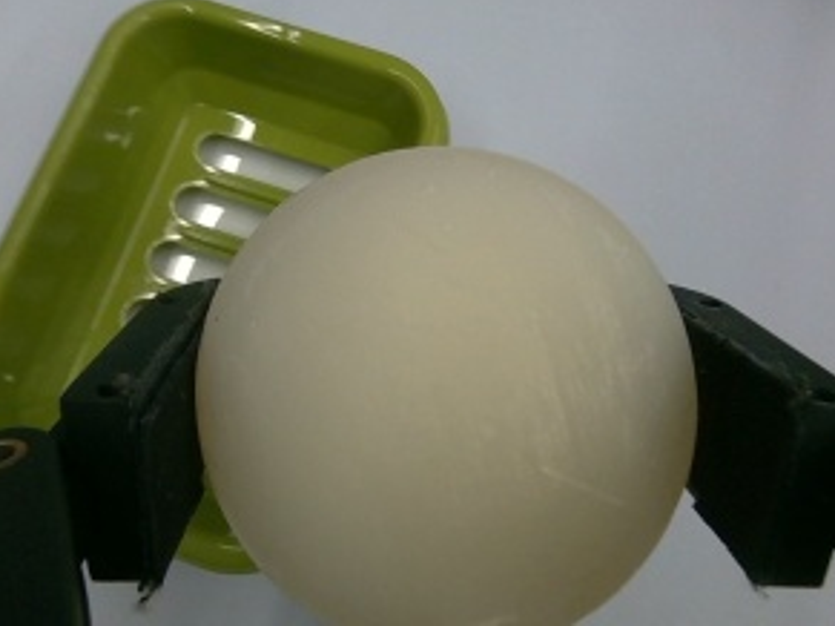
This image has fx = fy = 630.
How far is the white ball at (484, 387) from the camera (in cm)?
7.8
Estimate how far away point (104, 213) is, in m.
0.168
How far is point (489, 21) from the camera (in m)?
0.208
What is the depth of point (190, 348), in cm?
7.9
